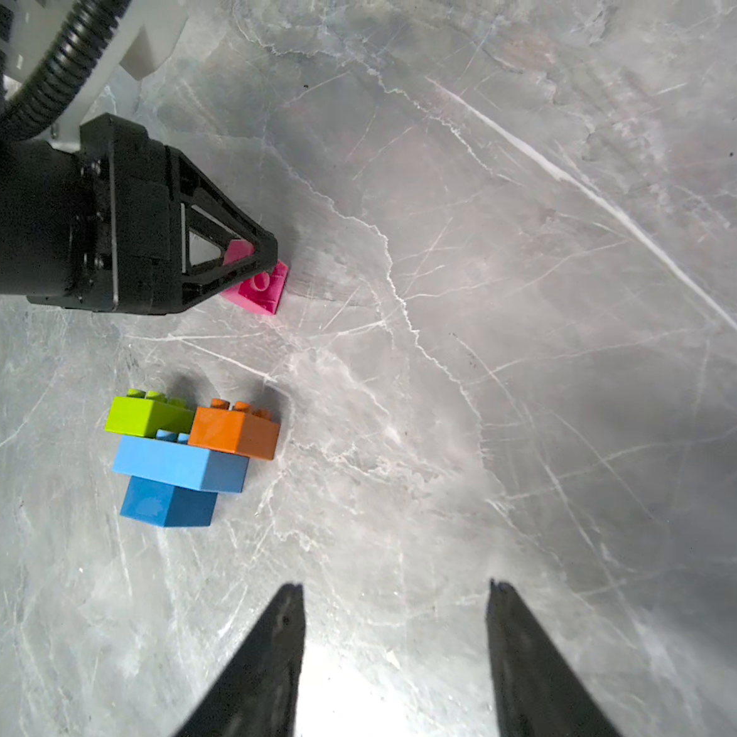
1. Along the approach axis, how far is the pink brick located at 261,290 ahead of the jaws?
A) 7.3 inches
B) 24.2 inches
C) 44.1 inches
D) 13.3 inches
A)
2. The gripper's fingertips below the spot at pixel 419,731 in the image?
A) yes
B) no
B)
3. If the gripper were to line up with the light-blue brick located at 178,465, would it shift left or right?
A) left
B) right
A)
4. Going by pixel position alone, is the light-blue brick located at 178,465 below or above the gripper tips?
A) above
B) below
A)
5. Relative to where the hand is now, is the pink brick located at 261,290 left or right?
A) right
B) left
B)
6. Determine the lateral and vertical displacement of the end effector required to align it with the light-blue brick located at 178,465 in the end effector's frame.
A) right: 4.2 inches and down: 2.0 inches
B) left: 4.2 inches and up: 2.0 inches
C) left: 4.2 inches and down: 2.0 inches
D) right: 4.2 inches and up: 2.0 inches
C)
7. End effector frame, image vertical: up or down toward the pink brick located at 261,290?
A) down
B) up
B)
